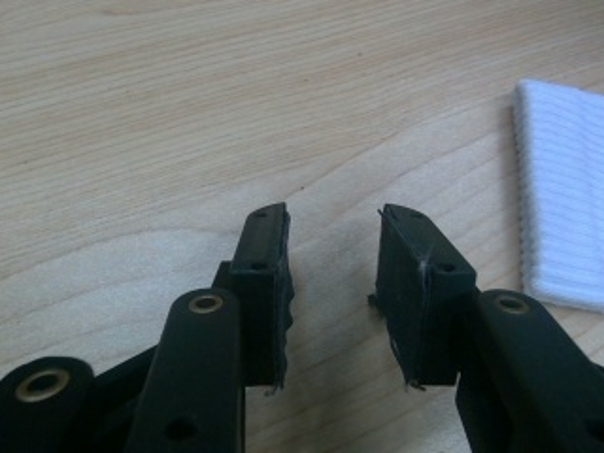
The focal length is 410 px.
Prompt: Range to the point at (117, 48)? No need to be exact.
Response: 15 centimeters.

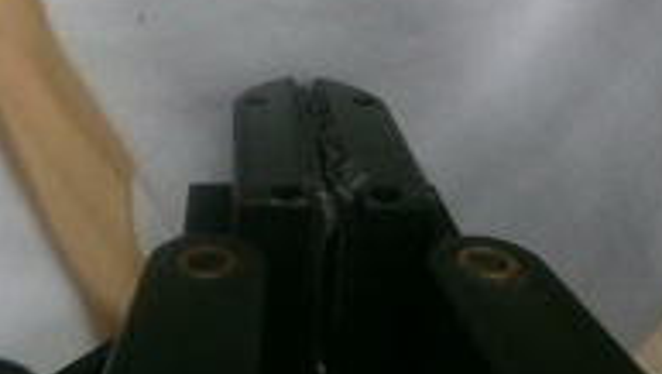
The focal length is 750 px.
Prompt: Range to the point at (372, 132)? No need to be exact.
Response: 9 centimeters.

